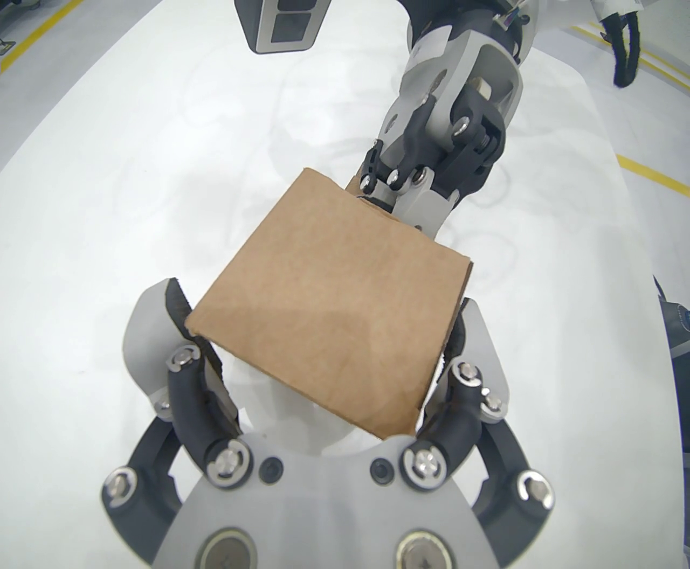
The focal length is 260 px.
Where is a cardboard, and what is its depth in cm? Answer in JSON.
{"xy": [336, 299], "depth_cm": 8.5}
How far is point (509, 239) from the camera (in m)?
0.218
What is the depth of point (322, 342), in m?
0.079
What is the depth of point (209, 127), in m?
0.211
